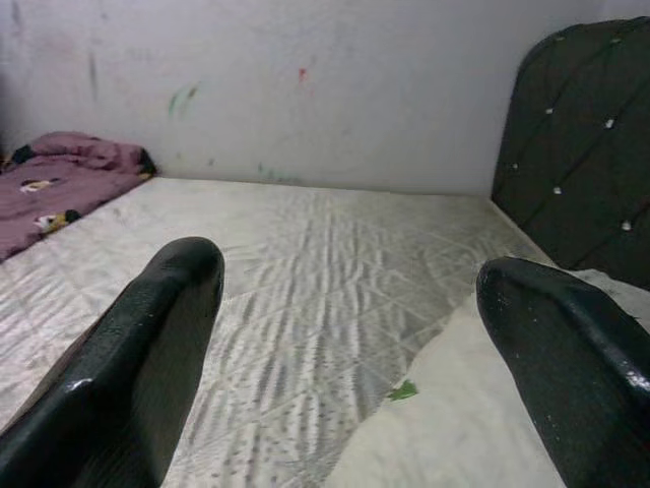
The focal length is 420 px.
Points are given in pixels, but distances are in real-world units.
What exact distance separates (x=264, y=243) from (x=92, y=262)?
0.39 meters

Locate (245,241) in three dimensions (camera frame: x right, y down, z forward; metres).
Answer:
(-0.207, -0.005, 1.036)

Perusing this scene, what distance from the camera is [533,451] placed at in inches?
13.86

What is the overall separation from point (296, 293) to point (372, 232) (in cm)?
37.9

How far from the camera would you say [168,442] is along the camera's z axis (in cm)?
7.5

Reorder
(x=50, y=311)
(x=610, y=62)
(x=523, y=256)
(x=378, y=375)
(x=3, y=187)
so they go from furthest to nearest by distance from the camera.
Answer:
1. (x=3, y=187)
2. (x=523, y=256)
3. (x=610, y=62)
4. (x=50, y=311)
5. (x=378, y=375)

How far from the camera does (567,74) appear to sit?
1.01 meters

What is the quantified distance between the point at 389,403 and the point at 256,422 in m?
0.19

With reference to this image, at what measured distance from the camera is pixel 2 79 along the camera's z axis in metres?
1.41

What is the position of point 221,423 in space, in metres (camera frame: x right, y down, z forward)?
(-0.138, 0.236, 0.536)

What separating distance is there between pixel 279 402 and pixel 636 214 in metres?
0.72

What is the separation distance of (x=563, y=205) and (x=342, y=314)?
620 mm

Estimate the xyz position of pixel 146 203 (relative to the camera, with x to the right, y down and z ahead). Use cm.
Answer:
(-54.7, -12.0, 124.1)

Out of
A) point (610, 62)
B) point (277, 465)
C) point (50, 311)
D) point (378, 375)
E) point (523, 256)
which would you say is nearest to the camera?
point (277, 465)

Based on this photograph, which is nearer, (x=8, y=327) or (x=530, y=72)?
(x=8, y=327)

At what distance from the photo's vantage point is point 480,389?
1.374ft

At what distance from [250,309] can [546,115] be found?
0.92 metres

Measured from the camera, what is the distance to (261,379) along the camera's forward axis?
0.61 metres

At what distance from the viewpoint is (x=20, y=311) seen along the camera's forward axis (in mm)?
739

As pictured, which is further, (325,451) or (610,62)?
(610,62)

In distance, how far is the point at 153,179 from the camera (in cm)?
145.4

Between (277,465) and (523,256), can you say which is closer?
(277,465)

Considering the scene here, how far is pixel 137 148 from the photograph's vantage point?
140.1cm
